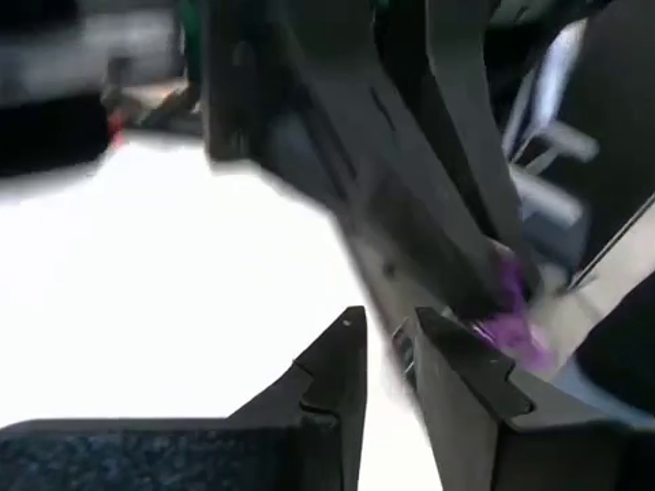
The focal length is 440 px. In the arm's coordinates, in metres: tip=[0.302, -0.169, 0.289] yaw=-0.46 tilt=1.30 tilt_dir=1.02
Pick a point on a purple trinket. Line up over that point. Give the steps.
Purple trinket: at (509, 325)
Where the gripper would land: (392, 327)
Gap right in the image ≈ 0.013 m
Gap up in the image ≈ -0.017 m
Image right, in the arm's axes = (cos(yaw), sin(yaw)) = (cos(-0.46), sin(-0.46)) = (0.896, -0.444)
Image up, in the arm's axes = (-sin(yaw), cos(yaw)) = (0.444, 0.896)
Move = gap right × image right + gap up × image up = 0.013 × (0.896, -0.444) + (-0.017) × (0.444, 0.896) = (0.004, -0.021) m
Goal = tip + move = (0.302, -0.169) + (0.004, -0.021) = (0.306, -0.190) m
Length of the move = √(0.004² + (-0.021)²) = 0.021 m
Already lined up (within 0.02 m)? 0.021 ≥ 0.02, so no
